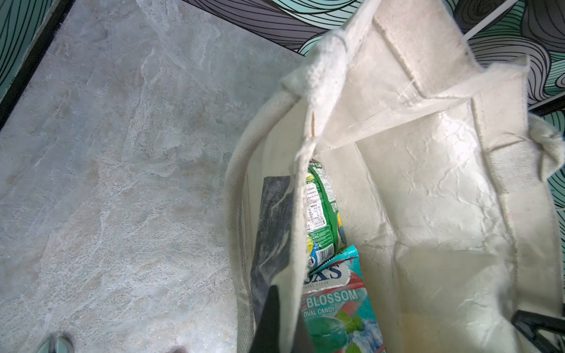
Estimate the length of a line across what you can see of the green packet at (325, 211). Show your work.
Actual span ≈ 12.2 cm
Opposite edges: (325, 172), (327, 260)
Span in pixels = √((327 - 325)² + (260 - 172)²) = 88 px
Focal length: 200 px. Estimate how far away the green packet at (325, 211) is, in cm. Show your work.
Distance = focal length × actual span / span in pixels = 200 × 12.2 / 88 = 27.7 cm
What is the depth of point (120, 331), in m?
0.238
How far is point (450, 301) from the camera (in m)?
0.214
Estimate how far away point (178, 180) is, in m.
0.306
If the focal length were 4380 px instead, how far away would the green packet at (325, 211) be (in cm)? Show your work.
Distance = focal length × actual span / span in pixels = 4380 × 12.2 / 88 = 607.2 cm
